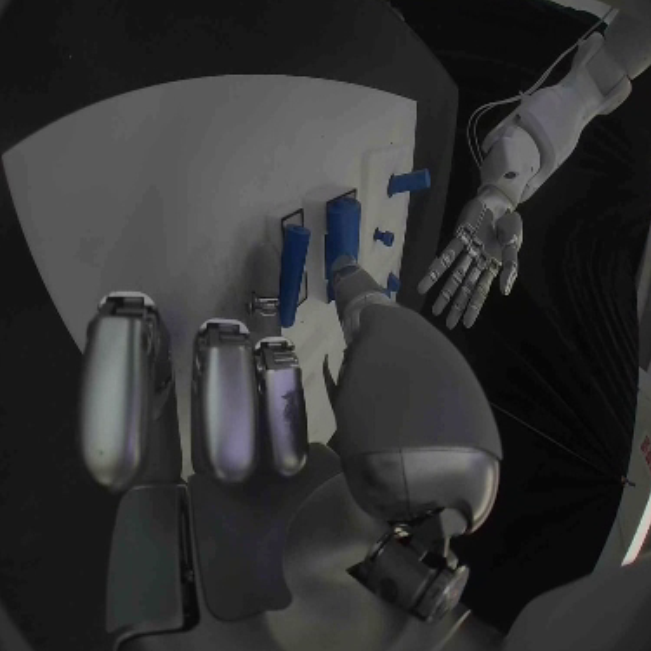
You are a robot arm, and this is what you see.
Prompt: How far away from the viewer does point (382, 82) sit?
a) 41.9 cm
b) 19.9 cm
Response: b

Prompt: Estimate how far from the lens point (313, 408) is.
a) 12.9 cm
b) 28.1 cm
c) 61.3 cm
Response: b

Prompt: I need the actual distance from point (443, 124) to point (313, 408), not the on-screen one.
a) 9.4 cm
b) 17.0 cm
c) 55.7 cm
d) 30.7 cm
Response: c

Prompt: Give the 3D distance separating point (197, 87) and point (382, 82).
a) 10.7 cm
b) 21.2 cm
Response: b

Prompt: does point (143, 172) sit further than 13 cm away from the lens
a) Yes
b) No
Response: b

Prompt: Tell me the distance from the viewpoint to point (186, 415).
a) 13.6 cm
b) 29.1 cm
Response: a

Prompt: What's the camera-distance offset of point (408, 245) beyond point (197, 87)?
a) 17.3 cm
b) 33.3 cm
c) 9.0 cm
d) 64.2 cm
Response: b

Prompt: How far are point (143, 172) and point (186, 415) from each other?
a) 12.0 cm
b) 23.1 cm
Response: a

